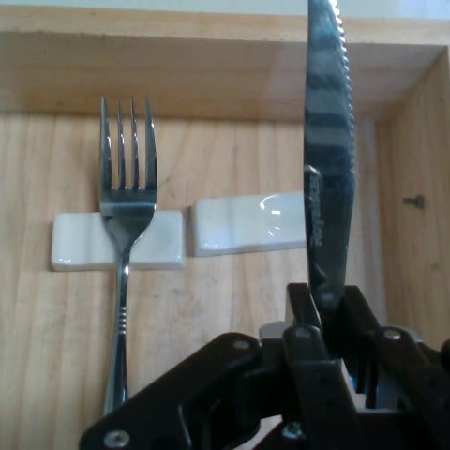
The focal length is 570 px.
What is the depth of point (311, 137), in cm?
16.9
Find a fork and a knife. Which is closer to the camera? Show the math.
Fork: pixel (128, 205), depth ≈ 32.7 cm
Knife: pixel (328, 98), depth ≈ 16.6 cm
Comparison: 16.6 < 32.7
Answer: knife
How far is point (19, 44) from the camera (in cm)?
28.9
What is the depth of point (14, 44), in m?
0.289
